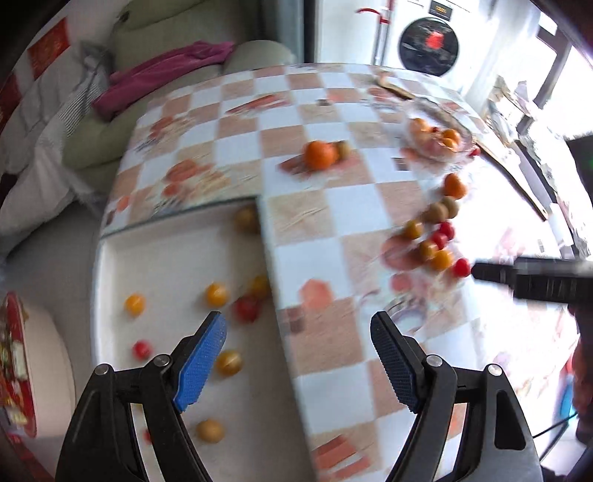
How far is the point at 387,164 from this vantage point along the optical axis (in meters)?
0.275

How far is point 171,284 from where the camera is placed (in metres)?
0.211

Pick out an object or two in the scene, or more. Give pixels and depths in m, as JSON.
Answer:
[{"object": "checked worktop", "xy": [333, 207], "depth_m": 0.248}, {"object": "white tray", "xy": [111, 267], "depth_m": 0.213}]

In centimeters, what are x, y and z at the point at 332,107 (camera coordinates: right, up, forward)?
(5.7, 24.2, 32.4)

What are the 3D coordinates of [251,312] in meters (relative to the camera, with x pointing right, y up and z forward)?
(-0.040, -0.050, 0.187)

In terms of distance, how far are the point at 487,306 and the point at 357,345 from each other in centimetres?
17.4

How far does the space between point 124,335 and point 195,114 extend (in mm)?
371

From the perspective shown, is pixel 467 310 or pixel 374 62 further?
pixel 374 62

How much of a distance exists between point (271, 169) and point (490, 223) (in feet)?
1.041

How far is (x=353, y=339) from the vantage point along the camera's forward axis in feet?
0.643

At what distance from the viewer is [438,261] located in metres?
0.210

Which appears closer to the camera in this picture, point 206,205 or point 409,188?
point 206,205

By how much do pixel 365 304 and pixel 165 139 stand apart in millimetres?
390

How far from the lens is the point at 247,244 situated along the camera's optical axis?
229mm

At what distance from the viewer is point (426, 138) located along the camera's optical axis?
244mm

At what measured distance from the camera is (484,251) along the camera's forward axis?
227mm

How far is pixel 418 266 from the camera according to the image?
0.222m

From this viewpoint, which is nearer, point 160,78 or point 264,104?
point 264,104
